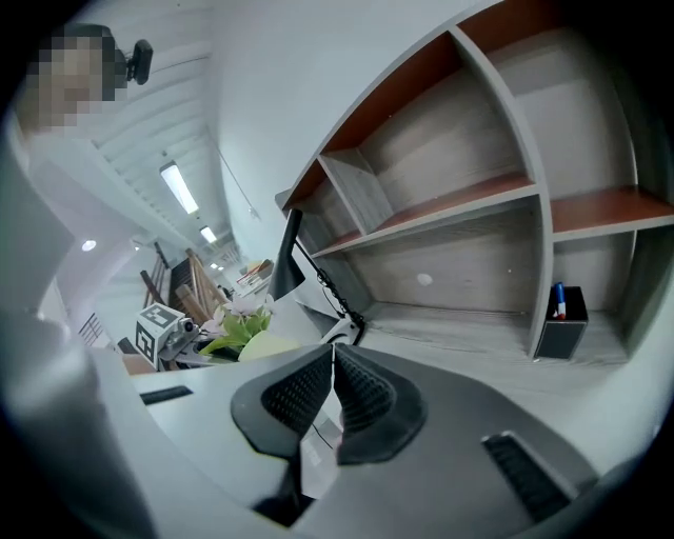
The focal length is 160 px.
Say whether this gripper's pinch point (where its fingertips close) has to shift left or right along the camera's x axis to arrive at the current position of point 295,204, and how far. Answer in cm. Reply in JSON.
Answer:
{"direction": "left", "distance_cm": 15.0}

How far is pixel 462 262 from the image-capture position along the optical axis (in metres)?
0.347

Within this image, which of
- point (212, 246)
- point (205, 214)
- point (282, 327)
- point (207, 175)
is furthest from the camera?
point (212, 246)

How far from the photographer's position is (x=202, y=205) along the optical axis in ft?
7.877

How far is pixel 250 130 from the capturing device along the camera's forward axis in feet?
2.247

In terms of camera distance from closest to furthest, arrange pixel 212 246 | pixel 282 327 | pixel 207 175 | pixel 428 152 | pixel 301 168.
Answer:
pixel 428 152, pixel 301 168, pixel 282 327, pixel 207 175, pixel 212 246

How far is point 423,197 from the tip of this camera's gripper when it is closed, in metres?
0.378

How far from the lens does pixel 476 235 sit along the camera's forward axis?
0.938 ft

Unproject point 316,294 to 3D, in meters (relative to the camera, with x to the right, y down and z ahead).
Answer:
(-0.206, 0.254, 1.567)

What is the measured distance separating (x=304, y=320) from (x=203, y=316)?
1621mm

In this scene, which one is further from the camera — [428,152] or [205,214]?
[205,214]

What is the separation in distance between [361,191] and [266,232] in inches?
52.93

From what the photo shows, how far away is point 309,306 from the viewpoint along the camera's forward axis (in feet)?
6.833

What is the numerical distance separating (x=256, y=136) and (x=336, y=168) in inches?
30.93

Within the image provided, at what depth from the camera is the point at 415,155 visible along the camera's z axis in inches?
11.09

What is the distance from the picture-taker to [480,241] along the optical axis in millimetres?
286

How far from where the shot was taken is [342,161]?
32.4 cm

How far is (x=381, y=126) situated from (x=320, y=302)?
1521 millimetres

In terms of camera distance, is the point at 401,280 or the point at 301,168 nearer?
the point at 401,280

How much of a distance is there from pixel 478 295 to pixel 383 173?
1.364ft

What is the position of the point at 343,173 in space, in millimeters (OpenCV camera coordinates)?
(15, -212, 323)

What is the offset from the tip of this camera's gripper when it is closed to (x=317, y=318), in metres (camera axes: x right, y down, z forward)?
(-0.240, 0.574, 1.845)

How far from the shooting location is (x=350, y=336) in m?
0.590

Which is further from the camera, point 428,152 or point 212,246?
point 212,246

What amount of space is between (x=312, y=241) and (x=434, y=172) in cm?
46.0

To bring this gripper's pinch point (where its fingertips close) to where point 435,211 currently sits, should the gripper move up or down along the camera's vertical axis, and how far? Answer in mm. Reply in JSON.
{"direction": "up", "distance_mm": 145}

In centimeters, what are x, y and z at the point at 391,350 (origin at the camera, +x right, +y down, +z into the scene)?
(16.7, 25.1, 44.8)
